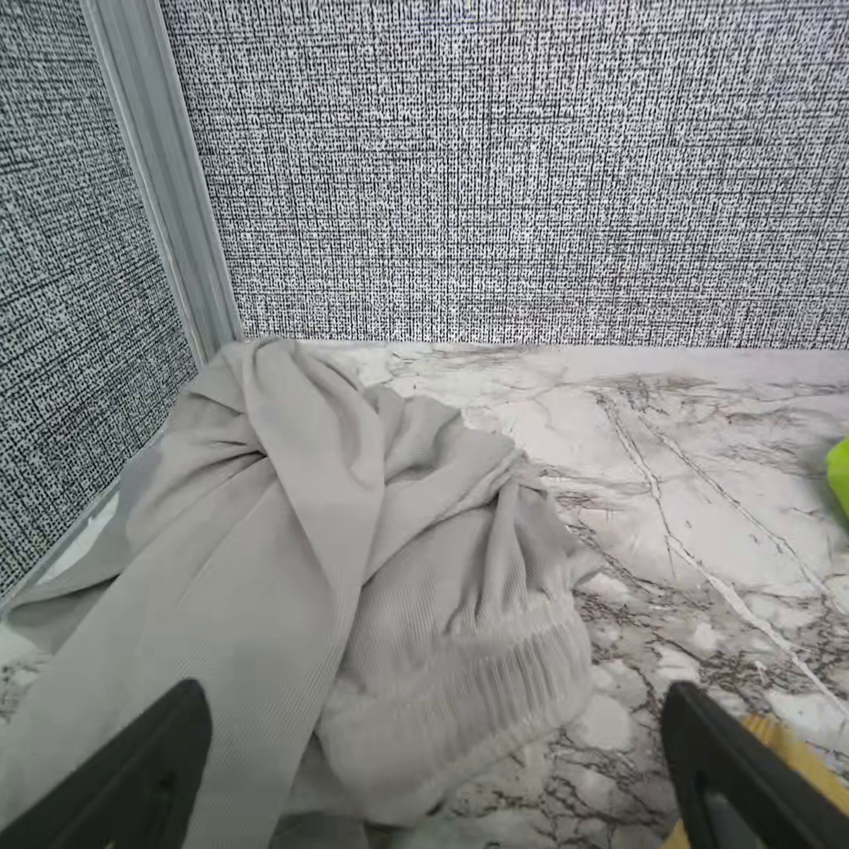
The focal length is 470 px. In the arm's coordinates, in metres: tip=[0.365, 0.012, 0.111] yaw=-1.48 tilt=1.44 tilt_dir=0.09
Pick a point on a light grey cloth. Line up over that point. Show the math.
Light grey cloth: pixel (322, 545)
Where the gripper would land: below the picture
Gap right in the picture ~ -0.033 m
Gap up in the picture ~ 0.056 m
Picture right, in the arm's axes = (cos(yaw), sin(yaw)) = (cos(-1.48), sin(-1.48)) = (0.091, -0.996)
Picture up, in the arm's axes = (-sin(yaw), cos(yaw)) = (0.996, 0.091)
Move = gap right * picture right + gap up * picture up = -0.033 * (0.091, -0.996) + 0.056 * (0.996, 0.091) = (0.053, 0.038) m
New position = tip + move = (0.365, 0.012) + (0.053, 0.038) = (0.418, 0.050) m
Length of the move = sqrt(0.053**2 + 0.038**2) = 0.065 m
Lined up already (within 0.02 m)? 0.065 >= 0.02, so no
